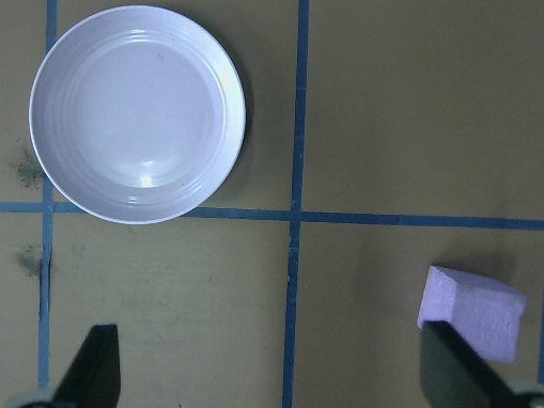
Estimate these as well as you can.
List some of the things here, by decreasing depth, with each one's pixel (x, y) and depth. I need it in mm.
white plate: [137, 112]; 465 mm
purple foam block: [485, 311]; 402 mm

